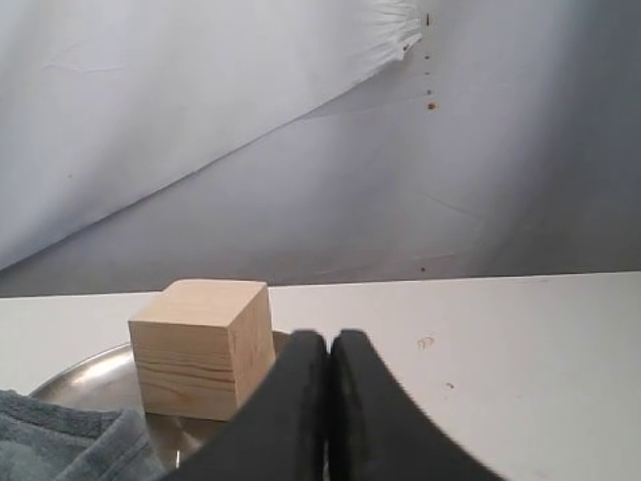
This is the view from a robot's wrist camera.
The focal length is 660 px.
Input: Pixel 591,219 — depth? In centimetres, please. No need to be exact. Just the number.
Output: 95
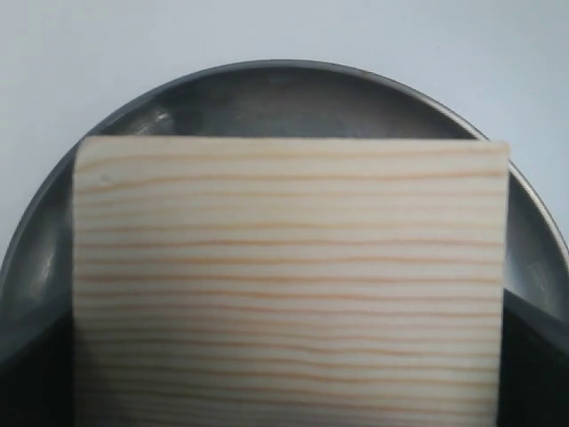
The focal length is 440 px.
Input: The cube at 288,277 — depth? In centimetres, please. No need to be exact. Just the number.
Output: 7
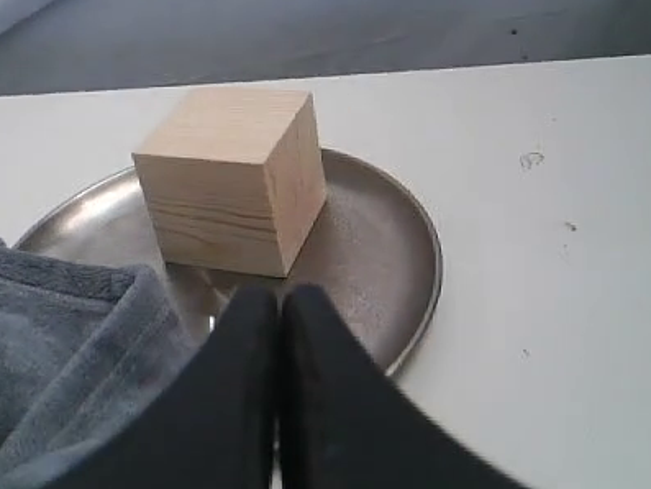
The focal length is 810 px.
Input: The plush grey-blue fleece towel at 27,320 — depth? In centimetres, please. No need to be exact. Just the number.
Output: 43
